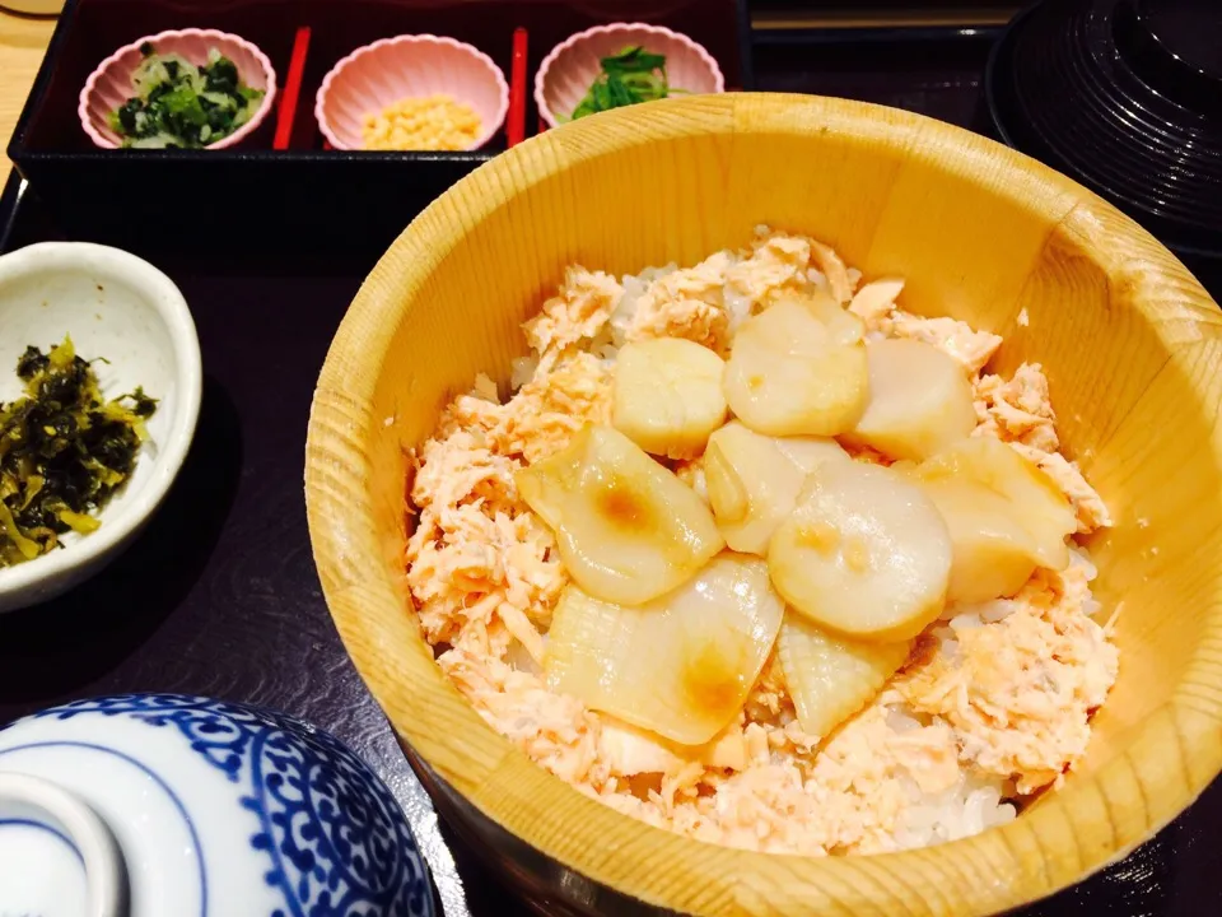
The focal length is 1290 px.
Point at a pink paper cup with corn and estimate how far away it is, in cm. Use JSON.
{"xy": [411, 96], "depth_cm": 39.8}
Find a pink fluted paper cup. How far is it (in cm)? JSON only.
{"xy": [190, 49], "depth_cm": 38.7}
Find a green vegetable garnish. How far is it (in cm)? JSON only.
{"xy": [183, 102], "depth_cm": 36.9}
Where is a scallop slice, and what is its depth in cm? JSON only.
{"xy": [668, 651], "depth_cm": 25.1}
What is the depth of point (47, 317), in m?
0.33
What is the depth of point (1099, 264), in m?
0.26
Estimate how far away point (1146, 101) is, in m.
0.32
